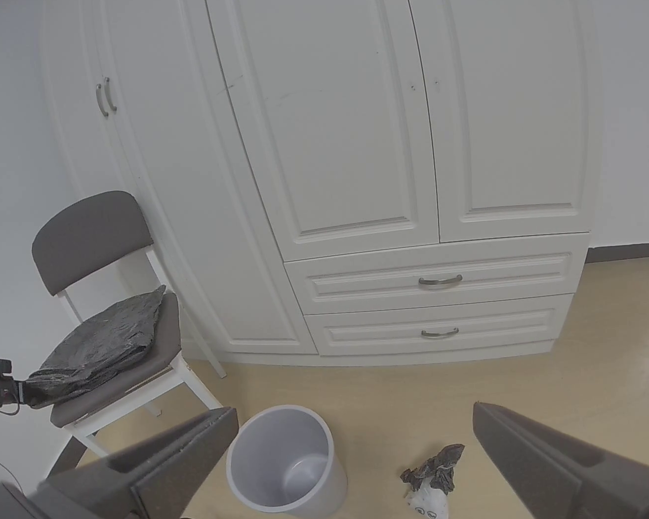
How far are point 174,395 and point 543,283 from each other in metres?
1.38

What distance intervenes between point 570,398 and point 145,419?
153.4cm

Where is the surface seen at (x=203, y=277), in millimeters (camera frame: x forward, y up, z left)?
(792, -54, 391)

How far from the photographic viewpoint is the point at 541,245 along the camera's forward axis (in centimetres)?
48.8

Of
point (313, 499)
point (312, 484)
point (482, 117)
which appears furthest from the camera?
point (312, 484)

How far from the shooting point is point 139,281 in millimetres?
904

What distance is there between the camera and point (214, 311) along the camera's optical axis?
863mm

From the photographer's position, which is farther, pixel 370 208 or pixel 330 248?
pixel 330 248

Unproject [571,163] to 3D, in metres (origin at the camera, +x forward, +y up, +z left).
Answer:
(0.389, 0.222, -0.521)

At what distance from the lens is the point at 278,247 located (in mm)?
669

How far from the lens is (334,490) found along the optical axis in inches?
15.82

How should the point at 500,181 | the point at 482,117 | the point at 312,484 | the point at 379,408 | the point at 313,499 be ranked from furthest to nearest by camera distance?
the point at 379,408 → the point at 312,484 → the point at 500,181 → the point at 482,117 → the point at 313,499

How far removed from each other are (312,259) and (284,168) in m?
0.23

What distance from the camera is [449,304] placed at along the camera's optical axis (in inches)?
24.74

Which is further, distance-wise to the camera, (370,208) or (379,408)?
(379,408)

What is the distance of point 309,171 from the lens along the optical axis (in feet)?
1.81

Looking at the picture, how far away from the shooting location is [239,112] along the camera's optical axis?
1.709ft

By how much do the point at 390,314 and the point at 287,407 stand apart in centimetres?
37.0

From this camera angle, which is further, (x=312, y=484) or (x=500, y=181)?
(x=312, y=484)

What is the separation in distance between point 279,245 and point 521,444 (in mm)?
645

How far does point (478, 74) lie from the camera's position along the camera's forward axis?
0.38 meters

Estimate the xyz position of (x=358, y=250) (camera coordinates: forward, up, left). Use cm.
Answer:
(61.8, 2.2, -8.2)

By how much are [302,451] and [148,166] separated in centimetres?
88.6
